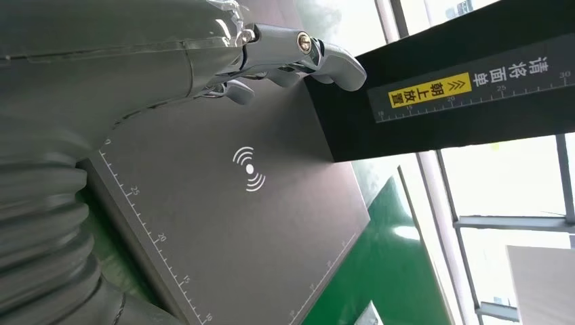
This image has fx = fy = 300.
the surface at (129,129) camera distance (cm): 23.1
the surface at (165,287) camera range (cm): 23.9
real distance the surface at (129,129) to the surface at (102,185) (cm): 4.7
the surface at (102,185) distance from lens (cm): 21.3
